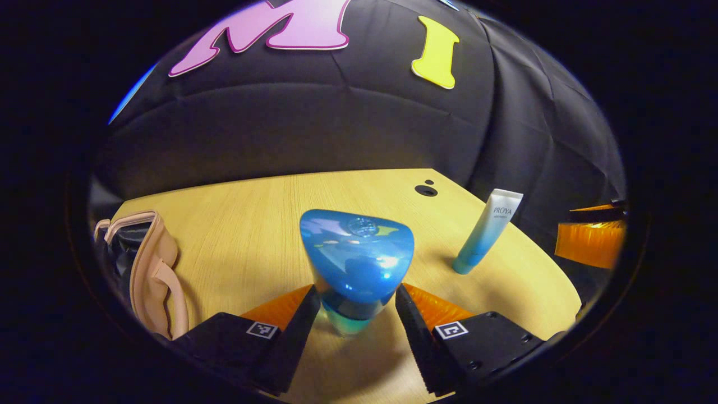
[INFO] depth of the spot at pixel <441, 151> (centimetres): 50.0
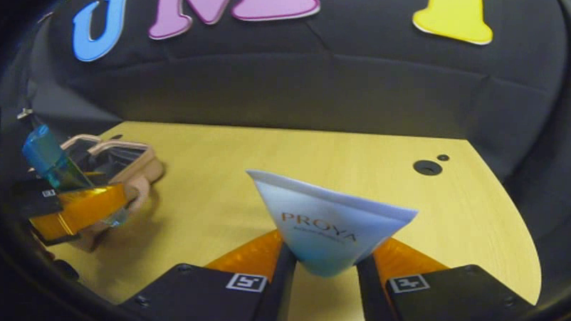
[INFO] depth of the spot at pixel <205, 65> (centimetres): 38.5
